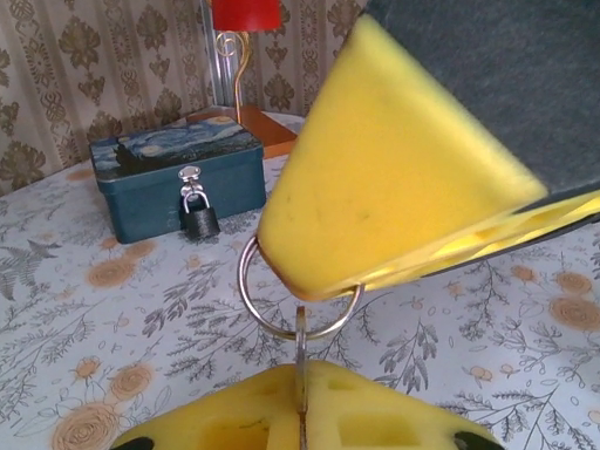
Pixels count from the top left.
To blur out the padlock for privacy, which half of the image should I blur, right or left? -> left
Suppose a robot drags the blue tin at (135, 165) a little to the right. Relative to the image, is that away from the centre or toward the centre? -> toward the centre
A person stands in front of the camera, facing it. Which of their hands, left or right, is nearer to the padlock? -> right
